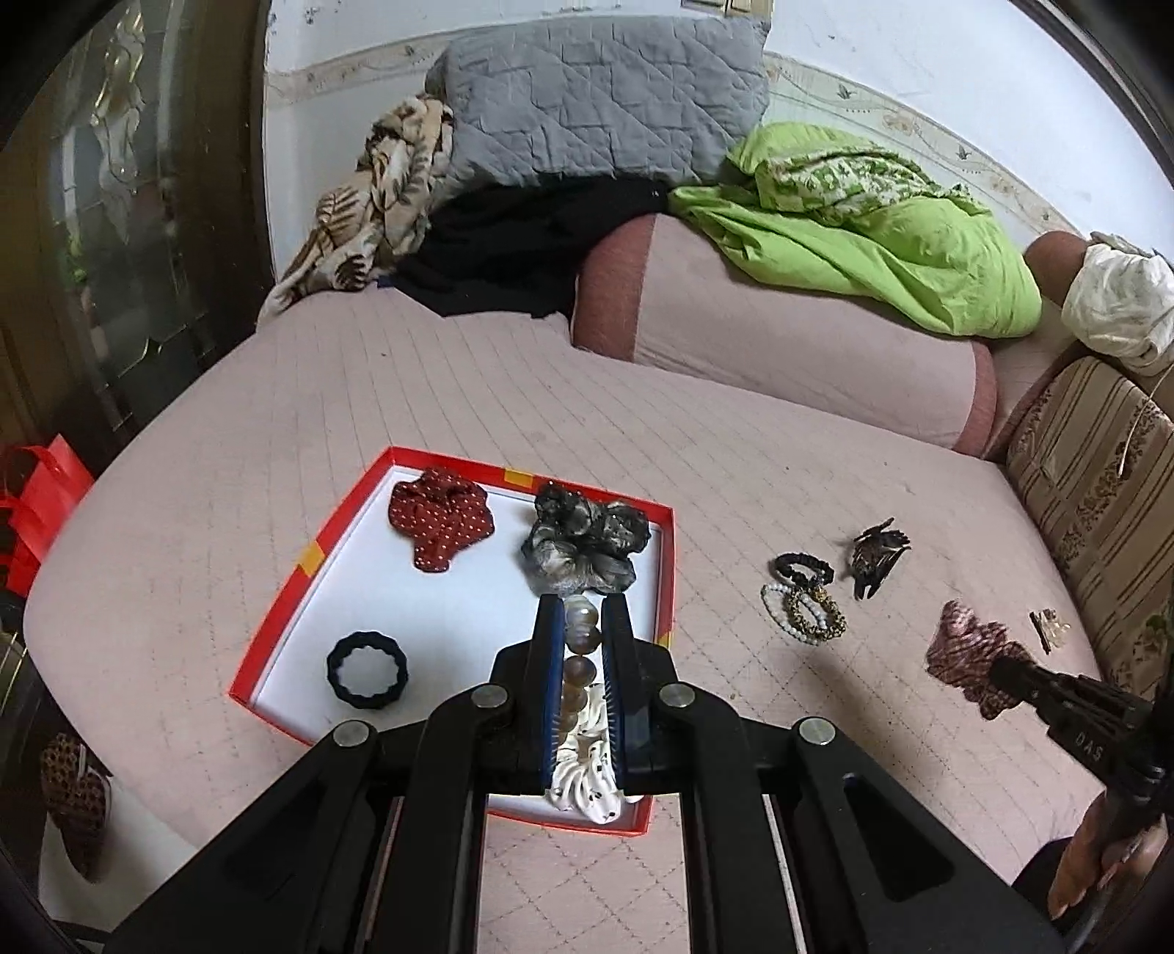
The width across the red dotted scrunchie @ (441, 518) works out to 73 mm.
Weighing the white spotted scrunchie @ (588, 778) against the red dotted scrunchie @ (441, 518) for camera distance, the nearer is the white spotted scrunchie.
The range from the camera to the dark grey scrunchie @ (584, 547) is 320 mm.
